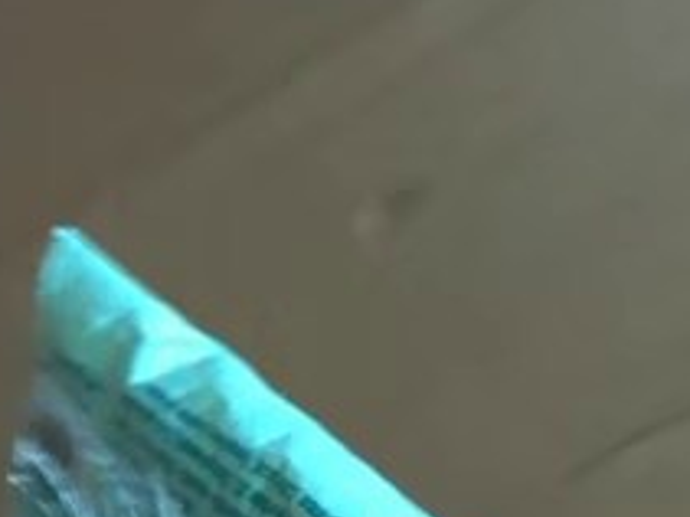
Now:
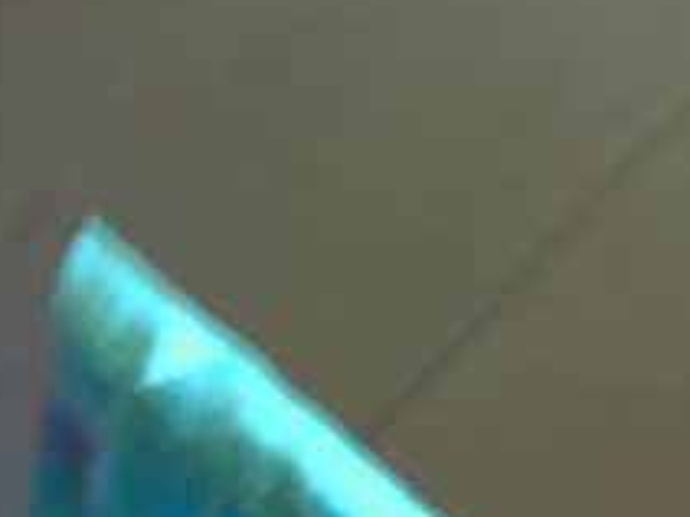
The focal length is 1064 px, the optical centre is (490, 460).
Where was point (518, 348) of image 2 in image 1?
out of view
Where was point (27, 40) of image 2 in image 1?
[533, 24]
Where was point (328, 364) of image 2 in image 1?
[666, 340]
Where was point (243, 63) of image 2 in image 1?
[685, 85]
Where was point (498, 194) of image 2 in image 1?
out of view
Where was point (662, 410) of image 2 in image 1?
out of view
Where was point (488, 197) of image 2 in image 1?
out of view
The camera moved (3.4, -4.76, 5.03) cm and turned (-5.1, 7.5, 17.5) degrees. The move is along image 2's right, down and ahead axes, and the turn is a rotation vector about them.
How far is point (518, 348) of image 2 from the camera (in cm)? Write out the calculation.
In image 1: out of view, so can't triangulate
Depth by eye ~ 27.2 cm
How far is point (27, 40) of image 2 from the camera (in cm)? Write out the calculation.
In image 1: (533, 24)
Lens distortion: small
Without the rotation = (533, 24) rotated by (5.1, -7.5, -17.5) degrees = (239, -66)
Shift in x = 239 - 27 = 212 px
Pixels from centre = 239 - 490 = -251 px
Depth = (focal length * move right - pixels from centre * move ahead) / shift = (1064 * 3.4 - (-251) * 5.03) / 212 = (3617.6 - (-1262.53)) / 212 = 4880.13 / 212 = 23.0 cm
